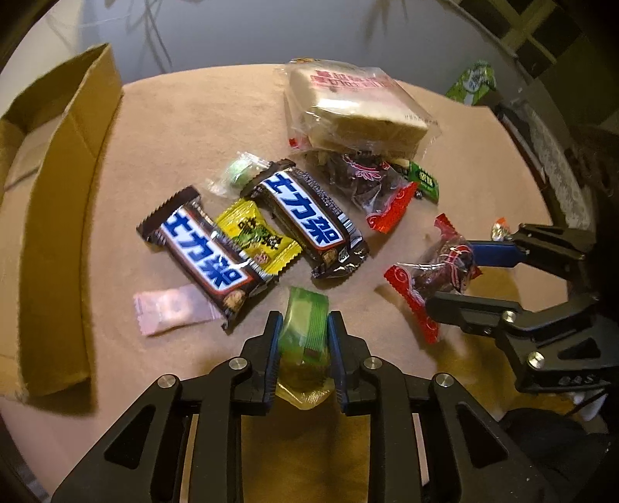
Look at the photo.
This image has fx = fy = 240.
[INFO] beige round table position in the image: column 174, row 128
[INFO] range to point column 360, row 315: 13.4 cm.
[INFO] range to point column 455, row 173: 20.1 cm.
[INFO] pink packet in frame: True.
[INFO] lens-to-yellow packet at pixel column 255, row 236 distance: 12.8 cm.
